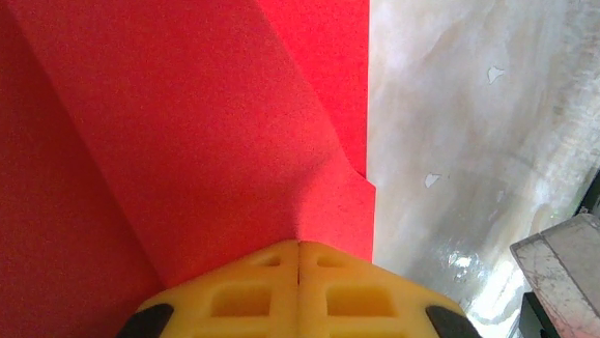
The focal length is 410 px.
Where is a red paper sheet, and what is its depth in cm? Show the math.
Pixel: (208, 135)
Edge pixels: (87, 145), (273, 31)
Apparent span = sqrt((273 - 87)^2 + (145 - 31)^2) = 218 px
Physical span ≈ 3.5 cm
Distance = focal length * physical span / apparent span = 410 * 3.5 / 218 = 6.6 cm
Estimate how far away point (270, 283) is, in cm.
7.2
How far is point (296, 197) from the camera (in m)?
0.085
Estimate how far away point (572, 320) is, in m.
0.091
